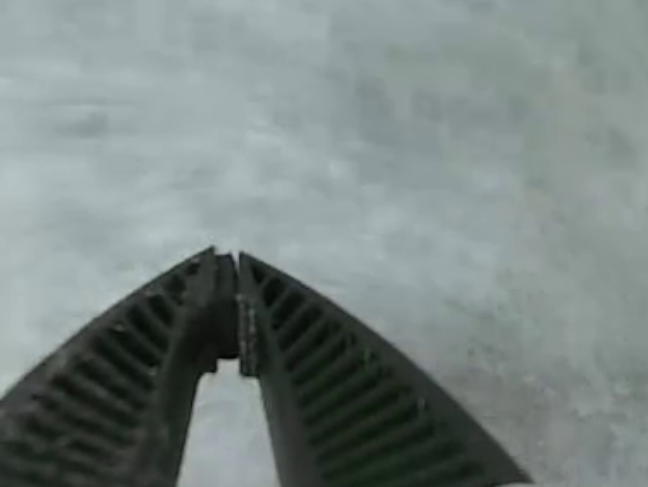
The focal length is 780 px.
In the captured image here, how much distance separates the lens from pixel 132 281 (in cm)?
17.6

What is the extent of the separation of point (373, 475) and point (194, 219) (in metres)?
0.097

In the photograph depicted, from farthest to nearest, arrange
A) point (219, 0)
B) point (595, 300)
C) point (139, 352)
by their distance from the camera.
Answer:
point (595, 300) > point (219, 0) > point (139, 352)

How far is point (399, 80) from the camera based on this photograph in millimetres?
172

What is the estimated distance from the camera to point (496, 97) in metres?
0.178

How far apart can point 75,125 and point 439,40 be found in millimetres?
81

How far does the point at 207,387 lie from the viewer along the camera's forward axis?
0.189 m

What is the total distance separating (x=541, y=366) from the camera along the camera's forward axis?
205 mm

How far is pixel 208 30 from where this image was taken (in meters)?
0.161

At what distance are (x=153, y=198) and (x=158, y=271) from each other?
1.7 cm

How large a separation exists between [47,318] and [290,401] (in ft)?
0.310

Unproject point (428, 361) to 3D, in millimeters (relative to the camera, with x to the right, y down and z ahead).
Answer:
(26, 29, 198)

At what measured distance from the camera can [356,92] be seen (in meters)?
0.172

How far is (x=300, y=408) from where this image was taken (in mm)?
99

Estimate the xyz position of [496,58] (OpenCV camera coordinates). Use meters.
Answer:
(0.039, -0.042, 0.175)

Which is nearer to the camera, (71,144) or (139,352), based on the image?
(139,352)

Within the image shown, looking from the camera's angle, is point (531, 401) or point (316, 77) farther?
point (531, 401)

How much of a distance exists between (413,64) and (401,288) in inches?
2.10

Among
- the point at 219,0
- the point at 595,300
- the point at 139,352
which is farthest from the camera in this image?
the point at 595,300

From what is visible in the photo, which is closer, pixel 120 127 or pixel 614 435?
pixel 120 127

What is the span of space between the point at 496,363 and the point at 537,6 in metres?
0.087

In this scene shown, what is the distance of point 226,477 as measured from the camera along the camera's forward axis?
0.197 m

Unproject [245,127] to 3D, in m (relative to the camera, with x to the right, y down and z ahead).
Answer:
(-0.017, -0.025, 0.170)
